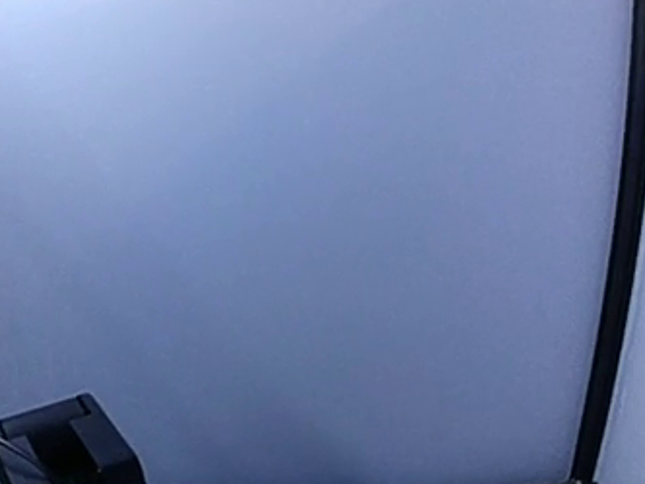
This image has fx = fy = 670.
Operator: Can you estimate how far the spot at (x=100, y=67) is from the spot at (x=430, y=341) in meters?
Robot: 0.553 metres.
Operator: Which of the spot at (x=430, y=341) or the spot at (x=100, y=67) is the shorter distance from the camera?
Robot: The spot at (x=100, y=67).
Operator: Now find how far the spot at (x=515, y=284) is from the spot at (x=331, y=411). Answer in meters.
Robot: 0.309 metres.
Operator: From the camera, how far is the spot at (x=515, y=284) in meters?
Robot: 0.879 metres.
